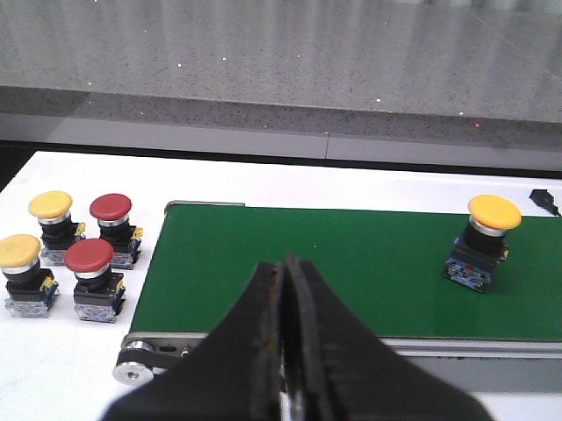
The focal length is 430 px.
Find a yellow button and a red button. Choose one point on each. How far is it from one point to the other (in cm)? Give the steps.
Yellow button: at (493, 210), depth ≈ 34.2 cm
Red button: at (89, 254), depth ≈ 36.2 cm
Gap across the image ≈ 33.0 cm
Depth gap = 36.2 - 34.2 = 2.0 cm
Total distance = √(gap across the image² + depth gap²) = √(33.0² + 2.0²) = 33.1 cm
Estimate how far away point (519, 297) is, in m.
0.360
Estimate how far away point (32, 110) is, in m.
0.588
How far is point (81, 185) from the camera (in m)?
0.560
